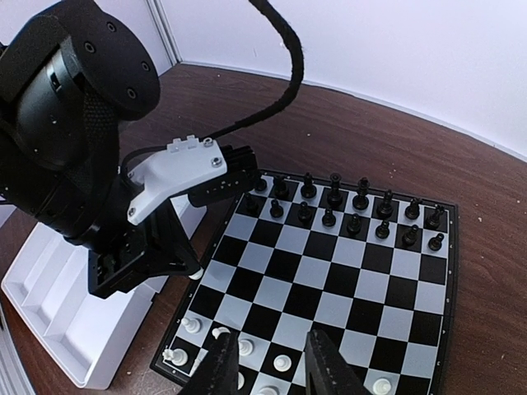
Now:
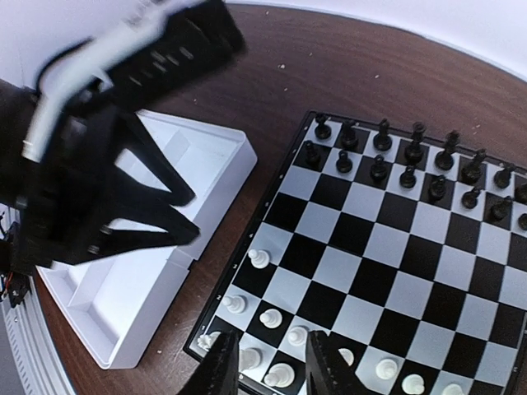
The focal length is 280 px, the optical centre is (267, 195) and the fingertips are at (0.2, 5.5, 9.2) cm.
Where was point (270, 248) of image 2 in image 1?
[218, 279]
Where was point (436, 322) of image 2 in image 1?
[359, 330]
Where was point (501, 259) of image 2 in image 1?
[414, 276]
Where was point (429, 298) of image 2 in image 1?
[351, 311]
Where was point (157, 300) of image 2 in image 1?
[126, 327]
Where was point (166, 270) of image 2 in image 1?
[134, 300]
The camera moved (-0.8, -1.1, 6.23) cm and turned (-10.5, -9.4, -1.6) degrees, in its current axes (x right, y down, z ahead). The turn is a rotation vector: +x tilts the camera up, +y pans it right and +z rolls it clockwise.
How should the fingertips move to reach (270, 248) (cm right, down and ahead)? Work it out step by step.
Same point in image 1: (218, 279)
Lens distortion: too large to triangulate
Estimated depth ≈ 24.2 cm
Right of the camera = (x - centre x) * depth / focal length = (270 - 267) * 24.2 / 280 = 0.3 cm
Down from the camera = (y - centre y) * depth / focal length = (248 - 195) * 24.2 / 280 = 4.6 cm
Offset = (right, down, depth) - fingertips = (0.3, 4.6, 24.2) - (0.2, 5.5, 9.2) = (0.1, -0.9, 15.0) cm
Between the fingers? no
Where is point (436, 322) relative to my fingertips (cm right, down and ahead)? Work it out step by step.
Same point in image 1: (359, 330)
Lens distortion: too large to triangulate
Estimated depth ≈ 17.1 cm
Right of the camera ≈ 12.9 cm
Down from the camera ≈ 9.7 cm
Offset = (right, down, depth) - fingertips = (12.9, 9.7, 17.1) - (0.2, 5.5, 9.2) = (12.7, 4.2, 7.9) cm
Between the fingers? no
